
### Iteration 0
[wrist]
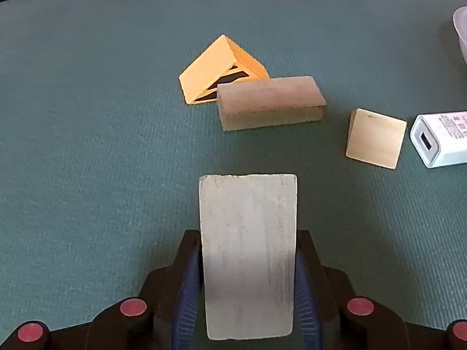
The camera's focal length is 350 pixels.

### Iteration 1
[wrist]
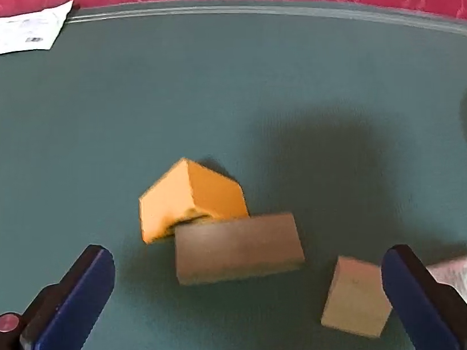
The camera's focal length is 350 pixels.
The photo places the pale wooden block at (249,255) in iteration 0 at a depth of 10.3 centimeters.
